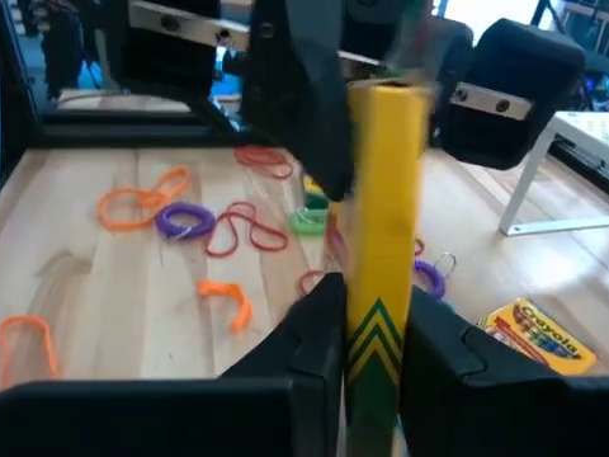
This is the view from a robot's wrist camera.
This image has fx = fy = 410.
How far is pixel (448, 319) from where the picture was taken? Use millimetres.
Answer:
76 millimetres
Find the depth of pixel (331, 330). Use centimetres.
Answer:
7.3 centimetres
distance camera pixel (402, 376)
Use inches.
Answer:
3.3 inches
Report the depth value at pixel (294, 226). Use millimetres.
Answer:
403 millimetres
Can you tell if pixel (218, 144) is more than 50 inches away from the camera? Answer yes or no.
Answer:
No
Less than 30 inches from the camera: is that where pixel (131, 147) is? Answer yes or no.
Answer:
Yes
